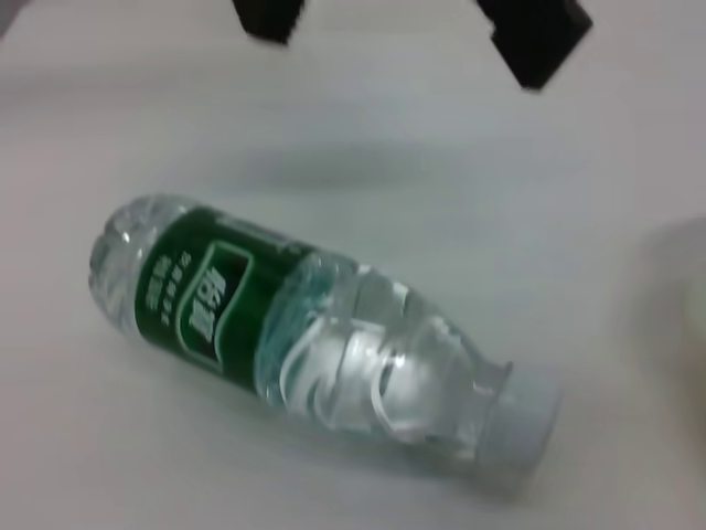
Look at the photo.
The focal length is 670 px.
### What gripper opening do I need for the bottle at [321, 330]?
Looks like 5.8 cm.

### In the real world, how long is the bottle at [321, 330]?
18.0 cm end to end.

